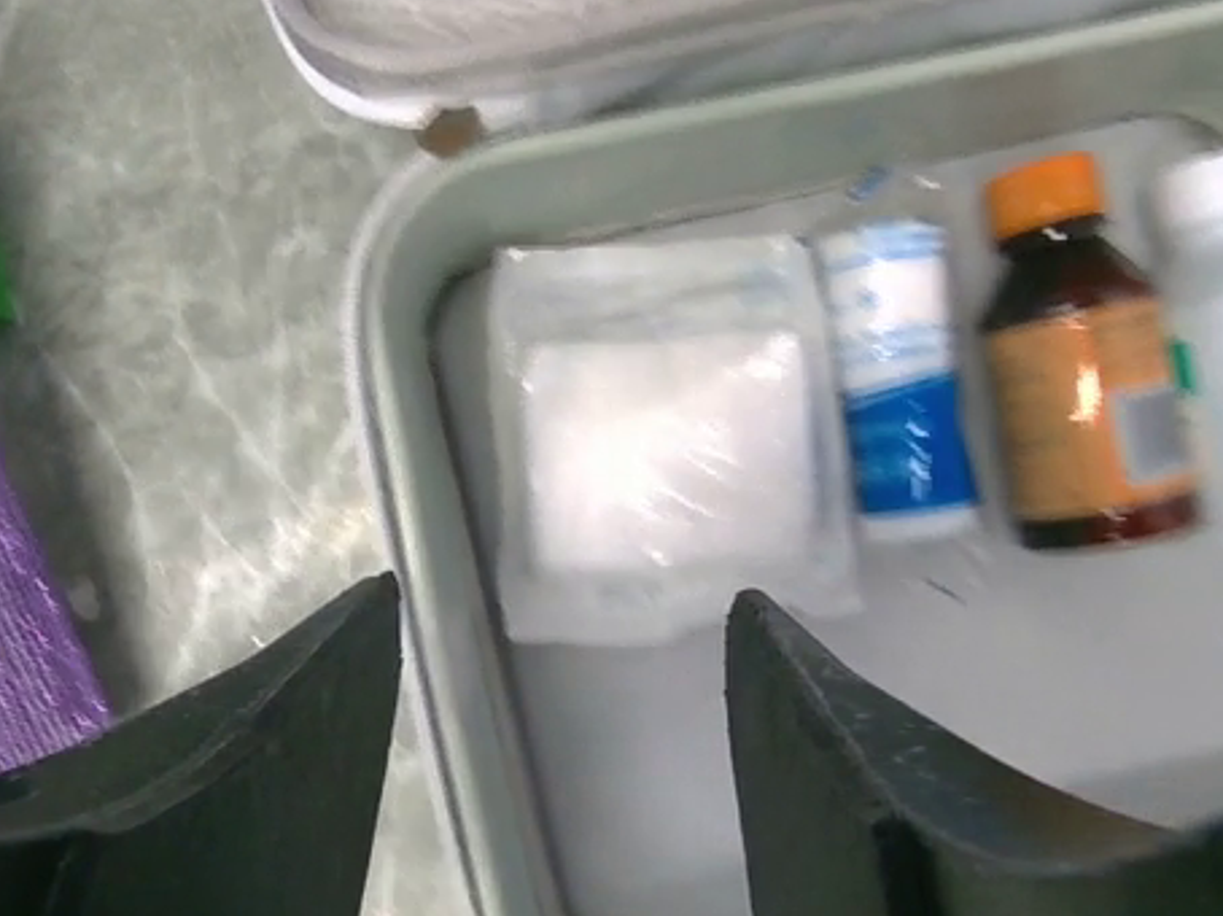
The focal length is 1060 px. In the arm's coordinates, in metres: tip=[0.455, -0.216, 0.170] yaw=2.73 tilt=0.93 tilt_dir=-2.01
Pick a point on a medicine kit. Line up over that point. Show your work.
Medicine kit: at (629, 30)
Where the gripper would land: (564, 569)
Offset right in the picture: about 0.010 m
Offset up in the picture: about 0.107 m
Picture right, in the arm's axes = (cos(yaw), sin(yaw)) = (cos(2.73), sin(2.73)) = (-0.916, 0.400)
Picture up, in the arm's axes = (-sin(yaw), cos(yaw)) = (-0.400, -0.916)
Move = offset right * picture right + offset up * picture up = 0.010 * (-0.916, 0.400) + 0.107 * (-0.400, -0.916) = (-0.052, -0.094) m
New position = tip + move = (0.455, -0.216) + (-0.052, -0.094) = (0.403, -0.310) m
Length of the move = sqrt((-0.052)^2 + (-0.094)^2) = 0.107 m
Lined up to begin with (within 0.02 m)? 0.107 >= 0.02, so no
